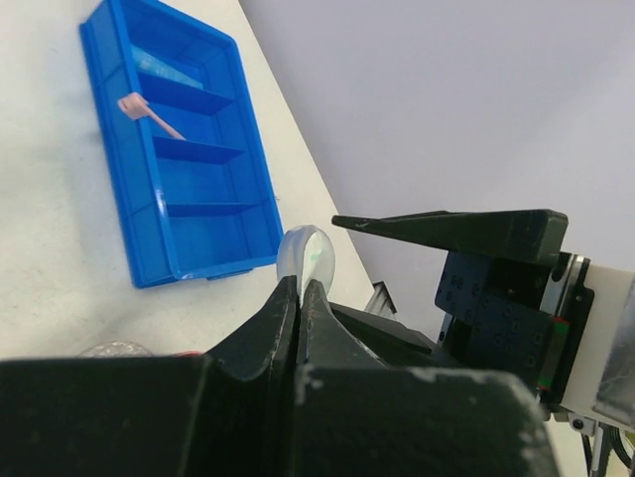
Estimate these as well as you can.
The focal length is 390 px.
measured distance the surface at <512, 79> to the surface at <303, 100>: 410 millimetres
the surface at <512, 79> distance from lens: 677 millimetres
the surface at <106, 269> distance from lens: 432 millimetres
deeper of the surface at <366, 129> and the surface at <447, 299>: the surface at <366, 129>
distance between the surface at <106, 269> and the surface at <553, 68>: 739 millimetres
